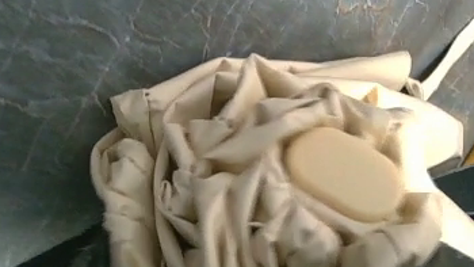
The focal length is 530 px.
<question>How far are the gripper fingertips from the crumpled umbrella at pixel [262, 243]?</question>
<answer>5.2 cm</answer>
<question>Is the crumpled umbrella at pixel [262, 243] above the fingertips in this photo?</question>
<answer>no</answer>
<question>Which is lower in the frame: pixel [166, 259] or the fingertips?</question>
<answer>pixel [166, 259]</answer>
